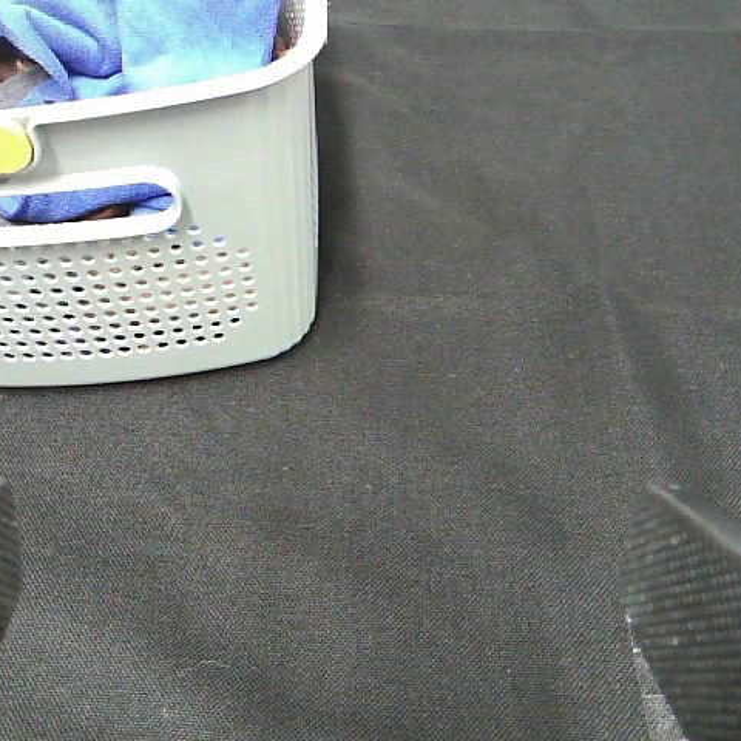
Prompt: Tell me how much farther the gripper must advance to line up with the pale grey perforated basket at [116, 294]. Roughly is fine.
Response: 0.26 meters

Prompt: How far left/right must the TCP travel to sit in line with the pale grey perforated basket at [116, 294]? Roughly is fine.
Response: Left: 0.10 meters

